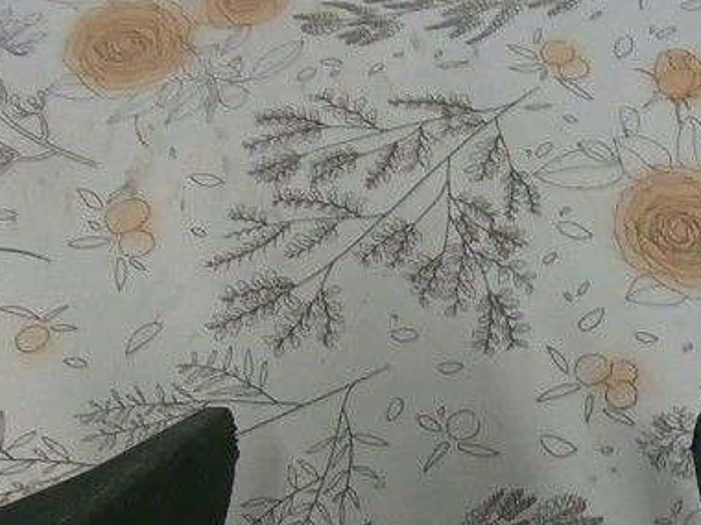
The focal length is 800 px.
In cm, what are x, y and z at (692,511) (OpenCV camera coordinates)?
(8.1, 5.9, 17.7)

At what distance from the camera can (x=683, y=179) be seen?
0.221m

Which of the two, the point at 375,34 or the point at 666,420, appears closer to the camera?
the point at 666,420

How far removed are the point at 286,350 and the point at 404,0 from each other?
0.127 m

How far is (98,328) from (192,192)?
0.047 metres

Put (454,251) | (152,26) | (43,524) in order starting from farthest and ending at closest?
(152,26), (454,251), (43,524)

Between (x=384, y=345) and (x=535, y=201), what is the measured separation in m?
0.060

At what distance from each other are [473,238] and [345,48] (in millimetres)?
80

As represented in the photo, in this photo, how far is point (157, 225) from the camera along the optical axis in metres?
0.236

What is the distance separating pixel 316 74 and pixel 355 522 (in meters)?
0.139

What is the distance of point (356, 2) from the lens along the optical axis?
270 millimetres

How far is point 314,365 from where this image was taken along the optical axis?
0.208 m

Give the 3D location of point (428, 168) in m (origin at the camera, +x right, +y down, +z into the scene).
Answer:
(0.024, -0.027, 0.234)

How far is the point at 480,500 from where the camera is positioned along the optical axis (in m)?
0.185

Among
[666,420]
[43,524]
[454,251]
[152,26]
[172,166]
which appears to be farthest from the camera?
[152,26]

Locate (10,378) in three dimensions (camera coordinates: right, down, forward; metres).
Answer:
(-0.086, 0.031, 0.218)

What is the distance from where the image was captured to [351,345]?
0.210m

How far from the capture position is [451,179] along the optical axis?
0.759 feet

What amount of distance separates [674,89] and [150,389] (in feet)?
0.573

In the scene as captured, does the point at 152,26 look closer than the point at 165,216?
No

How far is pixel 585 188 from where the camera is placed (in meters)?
0.224

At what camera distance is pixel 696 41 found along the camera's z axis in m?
0.246

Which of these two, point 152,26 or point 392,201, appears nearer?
point 392,201
